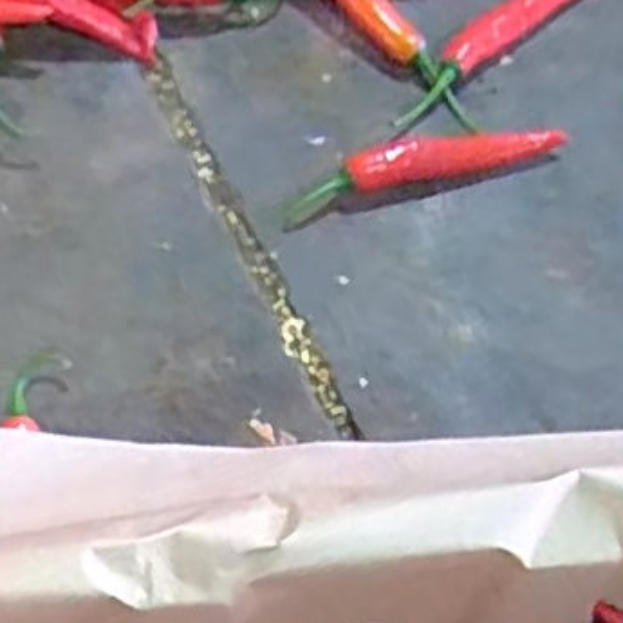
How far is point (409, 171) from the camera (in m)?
0.506
